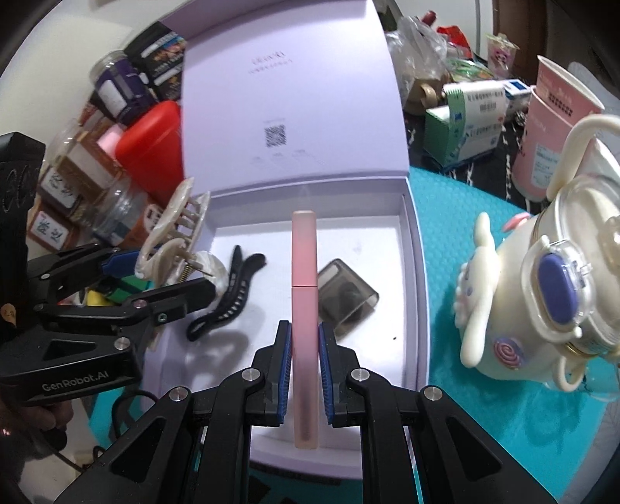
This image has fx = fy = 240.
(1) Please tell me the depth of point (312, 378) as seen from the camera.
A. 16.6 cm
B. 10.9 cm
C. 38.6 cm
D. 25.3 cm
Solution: B
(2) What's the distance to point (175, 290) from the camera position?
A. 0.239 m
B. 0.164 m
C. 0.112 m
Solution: C
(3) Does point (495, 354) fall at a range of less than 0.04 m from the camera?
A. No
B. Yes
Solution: A
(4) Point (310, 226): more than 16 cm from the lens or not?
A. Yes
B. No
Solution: B
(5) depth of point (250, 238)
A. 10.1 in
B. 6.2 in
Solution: A
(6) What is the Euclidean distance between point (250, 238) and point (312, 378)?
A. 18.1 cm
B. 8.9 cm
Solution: A
